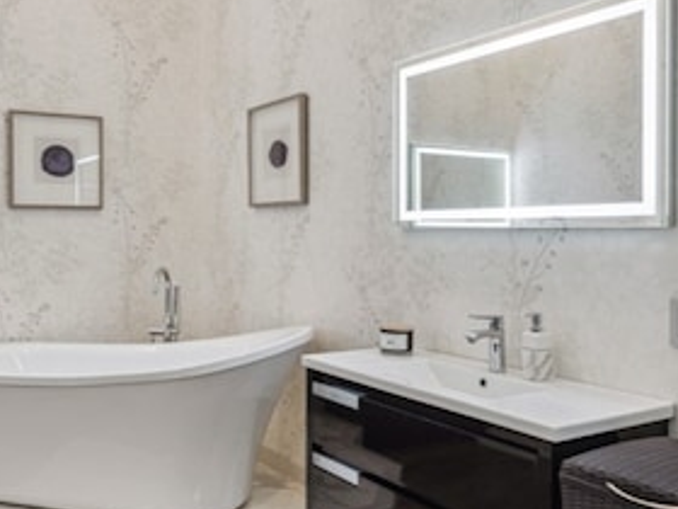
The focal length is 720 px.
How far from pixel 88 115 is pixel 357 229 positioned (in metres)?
1.67

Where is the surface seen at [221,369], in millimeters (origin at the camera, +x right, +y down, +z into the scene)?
(-426, 405, 2519)

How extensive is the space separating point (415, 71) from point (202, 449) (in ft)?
5.12

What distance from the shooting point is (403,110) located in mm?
2613

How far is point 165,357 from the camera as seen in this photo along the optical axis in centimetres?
317

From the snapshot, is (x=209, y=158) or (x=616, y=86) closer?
(x=616, y=86)

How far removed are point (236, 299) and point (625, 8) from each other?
2280 millimetres

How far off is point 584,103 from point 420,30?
74cm

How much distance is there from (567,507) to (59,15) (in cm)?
320

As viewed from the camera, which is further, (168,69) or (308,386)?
(168,69)

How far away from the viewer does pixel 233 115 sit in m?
3.62

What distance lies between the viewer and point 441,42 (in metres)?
2.49

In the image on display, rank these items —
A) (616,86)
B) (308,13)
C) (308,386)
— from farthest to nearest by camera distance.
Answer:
1. (308,13)
2. (308,386)
3. (616,86)

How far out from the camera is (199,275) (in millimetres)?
3883

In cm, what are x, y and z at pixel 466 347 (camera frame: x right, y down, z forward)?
(40, 30, 242)

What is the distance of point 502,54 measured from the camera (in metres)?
2.27

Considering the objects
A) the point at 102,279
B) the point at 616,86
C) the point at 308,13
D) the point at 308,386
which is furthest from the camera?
the point at 102,279

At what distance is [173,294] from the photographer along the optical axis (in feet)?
11.8

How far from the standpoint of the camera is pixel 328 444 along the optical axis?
2317 millimetres

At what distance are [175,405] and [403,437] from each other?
2.99 feet

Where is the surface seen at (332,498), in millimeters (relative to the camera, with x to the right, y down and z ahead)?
(-32, 760, 2289)

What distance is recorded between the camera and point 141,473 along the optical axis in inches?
101
